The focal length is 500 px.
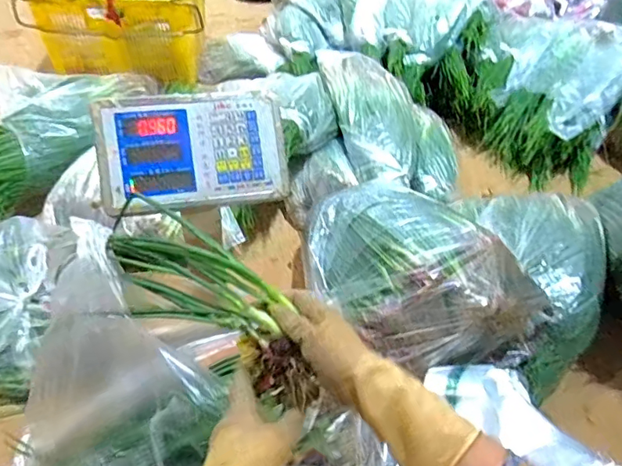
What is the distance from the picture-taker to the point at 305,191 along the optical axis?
1221 millimetres

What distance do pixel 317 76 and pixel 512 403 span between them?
3.188 feet

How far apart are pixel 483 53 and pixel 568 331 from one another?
0.956 meters

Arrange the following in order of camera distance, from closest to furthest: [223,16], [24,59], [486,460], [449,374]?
[486,460] → [449,374] → [24,59] → [223,16]

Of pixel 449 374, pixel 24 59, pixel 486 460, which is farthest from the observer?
pixel 24 59

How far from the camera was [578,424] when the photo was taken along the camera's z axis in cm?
98.8

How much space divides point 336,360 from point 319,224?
58.1 centimetres

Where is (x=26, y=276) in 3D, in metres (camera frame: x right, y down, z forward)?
(-0.505, 0.077, 0.897)

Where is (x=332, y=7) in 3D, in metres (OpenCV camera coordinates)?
(0.072, -0.733, 1.624)

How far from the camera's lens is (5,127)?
3.732 feet

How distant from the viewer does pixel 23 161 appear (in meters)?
1.129

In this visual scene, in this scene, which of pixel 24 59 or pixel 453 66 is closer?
pixel 453 66

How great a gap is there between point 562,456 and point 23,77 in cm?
134.3

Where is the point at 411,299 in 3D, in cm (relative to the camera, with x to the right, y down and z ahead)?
(16.1, 10.8, 80.1)

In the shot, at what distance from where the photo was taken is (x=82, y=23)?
1368 mm

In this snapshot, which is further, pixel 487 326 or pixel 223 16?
pixel 223 16

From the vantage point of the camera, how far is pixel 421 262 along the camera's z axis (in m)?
0.814

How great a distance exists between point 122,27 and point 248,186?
0.974 meters

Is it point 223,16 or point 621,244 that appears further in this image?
point 223,16

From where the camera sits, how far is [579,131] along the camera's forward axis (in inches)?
54.25

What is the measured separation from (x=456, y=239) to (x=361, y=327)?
0.223 meters

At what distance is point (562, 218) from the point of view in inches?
42.52

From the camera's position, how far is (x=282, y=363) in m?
0.445
